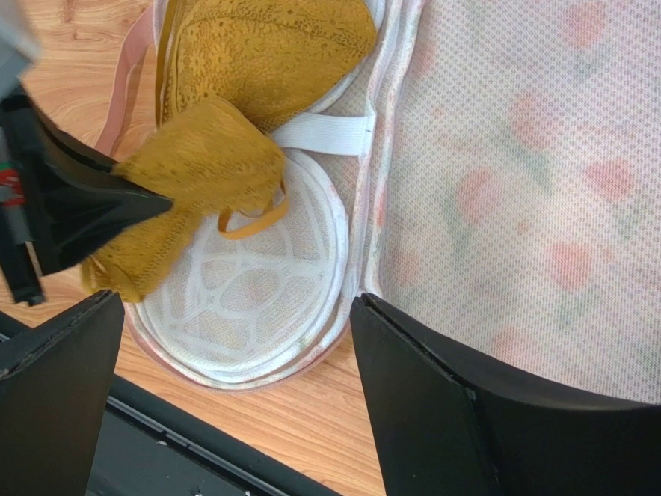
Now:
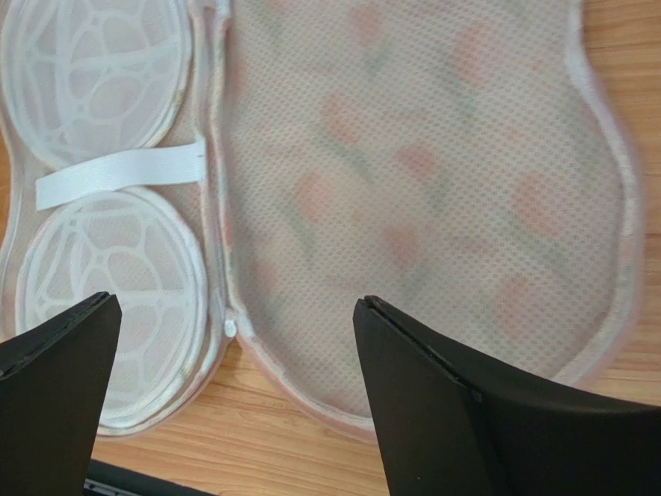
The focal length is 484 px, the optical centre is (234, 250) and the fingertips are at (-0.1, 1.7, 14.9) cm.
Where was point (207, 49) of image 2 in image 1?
[400, 23]
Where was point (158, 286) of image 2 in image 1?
[288, 253]
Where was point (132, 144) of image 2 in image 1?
[297, 106]
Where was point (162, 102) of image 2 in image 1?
[339, 69]
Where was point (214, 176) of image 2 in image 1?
[376, 154]
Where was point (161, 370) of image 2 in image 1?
[277, 335]
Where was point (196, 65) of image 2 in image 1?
[385, 37]
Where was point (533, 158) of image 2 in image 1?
out of view
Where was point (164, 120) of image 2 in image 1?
[336, 87]
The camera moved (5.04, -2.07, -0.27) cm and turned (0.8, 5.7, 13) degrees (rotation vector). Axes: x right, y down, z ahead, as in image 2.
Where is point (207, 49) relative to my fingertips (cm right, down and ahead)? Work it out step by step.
Match in image 1: (400, 23)
Lens distortion: small
With the camera's turn undone = (400, 23) rotated by (-0.8, -5.7, -13) degrees = (295, 11)
Shift in x = 295 - 207 = 88 px
Pixels from centre = 295 - 234 = 61 px
Depth = (focal length × move right - pixels from centre × move ahead) / shift = (484 × 5.04 - 61 × (-0.27)) / 88 = (2439.36 - (-16.47)) / 88 = 2455.83 / 88 = 27.9 cm
Right of the camera = (x - centre x) × depth / focal length = (207 - 234) × 27.9 / 484 = -1.6 cm
Down from the camera = (y - centre y) × depth / focal length = (49 - 250) × 27.9 / 484 = -11.6 cm
Offset = (right, down, depth) - fingertips = (-1.6, -11.6, 27.9) - (-0.1, 1.7, 14.9) = (-1.5, -13.3, 13.0) cm
Between the fingers? no
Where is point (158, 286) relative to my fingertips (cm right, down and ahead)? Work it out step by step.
Match in image 1: (288, 253)
Lens distortion: small
With the camera's turn undone = (288, 253) rotated by (-0.8, -5.7, -13) degrees = (240, 253)
Shift in x = 240 - 158 = 82 px
Pixels from centre = 240 - 234 = 6 px
Depth = (focal length × move right - pixels from centre × move ahead) / shift = (484 × 5.04 - 6 × (-0.27)) / 82 = (2439.36 - (-1.62)) / 82 = 2440.98 / 82 = 29.8 cm
Right of the camera = (x - centre x) × depth / focal length = (158 - 234) × 29.8 / 484 = -4.7 cm
Down from the camera = (y - centre y) × depth / focal length = (286 - 250) × 29.8 / 484 = 2.2 cm
Offset = (right, down, depth) - fingertips = (-4.7, 2.2, 29.8) - (-0.1, 1.7, 14.9) = (-4.6, 0.5, 14.9) cm
Between the fingers? no
